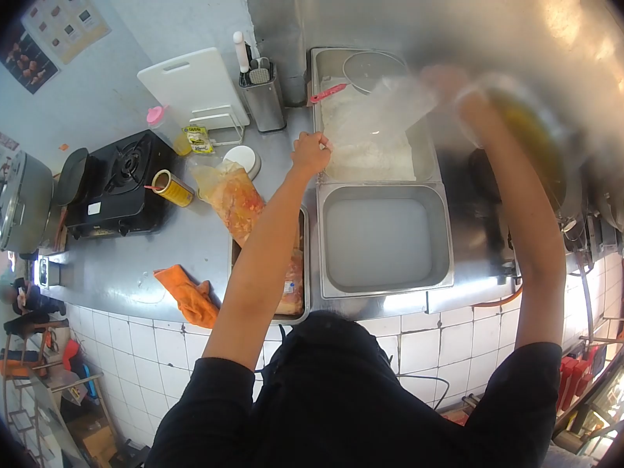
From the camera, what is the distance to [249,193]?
1.849ft

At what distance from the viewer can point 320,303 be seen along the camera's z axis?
1119 mm

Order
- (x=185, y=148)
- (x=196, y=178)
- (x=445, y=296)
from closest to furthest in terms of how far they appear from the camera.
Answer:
(x=196, y=178)
(x=445, y=296)
(x=185, y=148)

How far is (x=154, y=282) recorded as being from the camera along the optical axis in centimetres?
65.7

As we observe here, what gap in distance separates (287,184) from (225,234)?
1.179 ft

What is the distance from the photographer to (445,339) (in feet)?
4.383

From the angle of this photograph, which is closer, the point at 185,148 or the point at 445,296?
the point at 445,296

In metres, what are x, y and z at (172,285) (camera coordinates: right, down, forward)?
(-0.419, 0.153, 0.620)

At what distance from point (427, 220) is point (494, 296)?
0.419 meters

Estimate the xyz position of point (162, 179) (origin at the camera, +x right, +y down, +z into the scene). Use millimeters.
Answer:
(-435, -154, 581)

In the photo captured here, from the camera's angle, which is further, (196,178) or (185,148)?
(185,148)

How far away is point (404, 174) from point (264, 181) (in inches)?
17.38

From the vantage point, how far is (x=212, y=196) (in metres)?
0.546

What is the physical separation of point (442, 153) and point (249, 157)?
2.037ft

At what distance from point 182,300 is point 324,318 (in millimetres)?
405

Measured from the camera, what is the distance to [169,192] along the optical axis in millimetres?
577

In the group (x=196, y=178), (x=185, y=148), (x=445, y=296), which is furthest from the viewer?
(x=185, y=148)

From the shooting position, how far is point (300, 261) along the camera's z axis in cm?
61.7

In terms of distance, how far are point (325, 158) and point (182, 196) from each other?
452mm

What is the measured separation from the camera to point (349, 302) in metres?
1.047

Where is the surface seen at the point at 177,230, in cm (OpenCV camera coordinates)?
(-43.7, -1.1, 69.0)

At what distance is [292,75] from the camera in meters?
0.606

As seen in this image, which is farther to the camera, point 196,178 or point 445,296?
point 445,296
